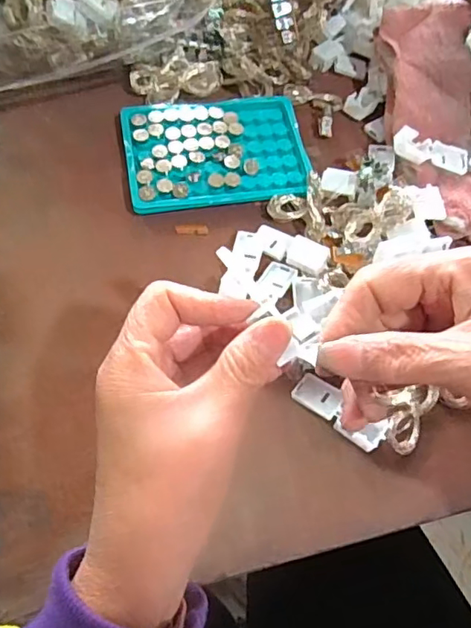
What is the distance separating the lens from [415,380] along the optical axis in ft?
0.655

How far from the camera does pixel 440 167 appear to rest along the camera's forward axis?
41.0cm

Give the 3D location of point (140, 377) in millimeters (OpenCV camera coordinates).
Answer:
(-37, 24, 210)

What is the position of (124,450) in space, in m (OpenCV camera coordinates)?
(-0.041, 0.051, 0.203)

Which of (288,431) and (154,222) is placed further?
(154,222)

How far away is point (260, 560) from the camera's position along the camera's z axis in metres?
0.294

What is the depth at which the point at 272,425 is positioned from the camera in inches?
12.71

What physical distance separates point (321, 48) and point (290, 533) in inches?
15.16

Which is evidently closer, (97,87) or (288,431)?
(288,431)

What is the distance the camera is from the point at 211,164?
1.296ft

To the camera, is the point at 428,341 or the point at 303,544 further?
the point at 303,544

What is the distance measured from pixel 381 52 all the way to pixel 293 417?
29.9cm

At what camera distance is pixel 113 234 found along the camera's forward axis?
38.1cm

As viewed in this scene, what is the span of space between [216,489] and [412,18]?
1.341ft

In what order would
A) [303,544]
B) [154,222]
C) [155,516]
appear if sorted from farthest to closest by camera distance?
[154,222]
[303,544]
[155,516]

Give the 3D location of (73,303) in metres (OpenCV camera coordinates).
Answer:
(-0.105, -0.007, 0.351)

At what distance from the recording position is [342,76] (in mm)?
470

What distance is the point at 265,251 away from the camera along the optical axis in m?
0.373

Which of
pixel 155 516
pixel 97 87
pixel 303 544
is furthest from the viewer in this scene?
pixel 97 87

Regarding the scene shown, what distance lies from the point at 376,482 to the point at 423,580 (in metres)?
0.245

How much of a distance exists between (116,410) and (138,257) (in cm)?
18.3

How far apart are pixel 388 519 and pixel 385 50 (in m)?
0.345

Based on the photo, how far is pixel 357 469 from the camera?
12.56 inches
